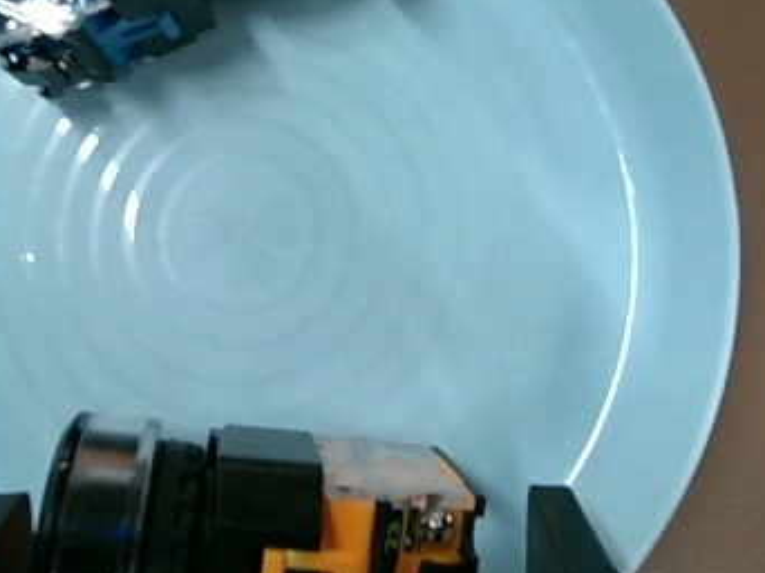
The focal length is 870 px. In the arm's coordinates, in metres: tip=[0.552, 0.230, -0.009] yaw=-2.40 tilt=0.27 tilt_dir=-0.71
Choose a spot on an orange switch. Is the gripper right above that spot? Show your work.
Orange switch: pixel (274, 560)
Spot straight below the gripper: (283, 510)
Offset right in the image ≈ 0.003 m
Offset up in the image ≈ 0.000 m
Image right, in the arm's axes = (cos(yaw), sin(yaw)) = (cos(-2.40), sin(-2.40)) = (-0.737, -0.675)
Image up, in the arm's axes = (-sin(yaw), cos(yaw)) = (0.675, -0.737)
Move = offset right * image right + offset up * image up = 0.003 * (-0.737, -0.675) + 0.000 * (0.675, -0.737) = (-0.002, -0.002) m
New position = tip + move = (0.552, 0.230) + (-0.002, -0.002) = (0.550, 0.228) m
Distance to move = sqrt((-0.002)^2 + (-0.002)^2) = 0.003 m
Lined up (within 0.02 m)? 0.003 < 0.02, so yes
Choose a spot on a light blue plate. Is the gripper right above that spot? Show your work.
Light blue plate: pixel (287, 240)
Spot straight below the gripper: (283, 510)
Offset right in the image ≈ 0.001 m
Offset up in the image ≈ 0.052 m
Image right, in the arm's axes = (cos(yaw), sin(yaw)) = (cos(-2.40), sin(-2.40)) = (-0.737, -0.675)
Image up, in the arm's axes = (-sin(yaw), cos(yaw)) = (0.675, -0.737)
Move = offset right * image right + offset up * image up = 0.001 * (-0.737, -0.675) + 0.052 * (0.675, -0.737) = (0.034, -0.039) m
New position = tip + move = (0.552, 0.230) + (0.034, -0.039) = (0.586, 0.191) m
Distance to move = sqrt(0.034^2 + (-0.039)^2) = 0.052 m
Lined up (within 0.02 m)? 0.052 >= 0.02, so no
